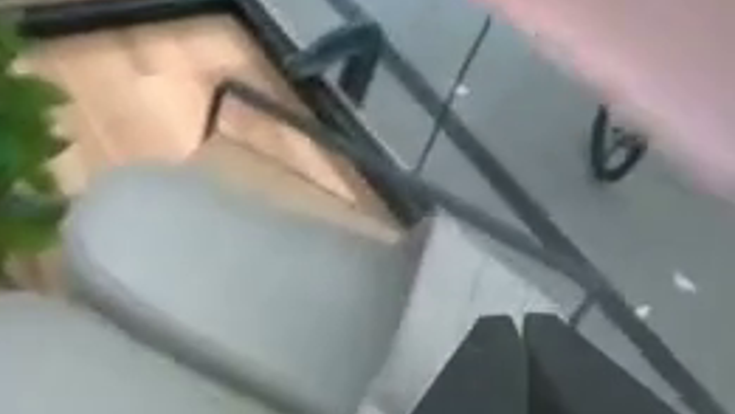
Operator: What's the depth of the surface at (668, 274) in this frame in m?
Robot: I'd estimate 2.01 m.
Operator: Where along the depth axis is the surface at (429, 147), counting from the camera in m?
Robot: It's 2.03 m away.
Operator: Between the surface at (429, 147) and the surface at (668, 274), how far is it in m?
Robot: About 0.61 m.
